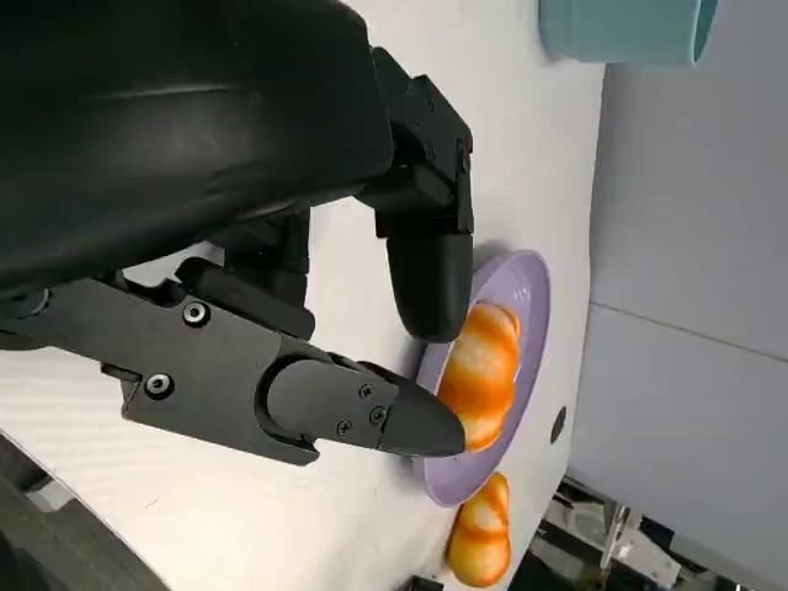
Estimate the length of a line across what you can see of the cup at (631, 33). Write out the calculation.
Physical span ≈ 10.6 cm
Opposite edges: (539, 33), (709, 33)
Span in the image = 709 - 539 = 170 px
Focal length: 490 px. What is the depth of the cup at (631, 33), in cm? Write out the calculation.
Distance = focal length × physical span / span in the image = 490 × 10.6 / 170 = 30.6 cm
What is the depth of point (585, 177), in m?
0.492
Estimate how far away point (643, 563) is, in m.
2.584
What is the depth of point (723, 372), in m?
0.562
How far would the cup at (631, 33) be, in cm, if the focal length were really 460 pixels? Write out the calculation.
Distance = focal length × physical span / span in the image = 460 × 10.6 / 170 = 28.7 cm
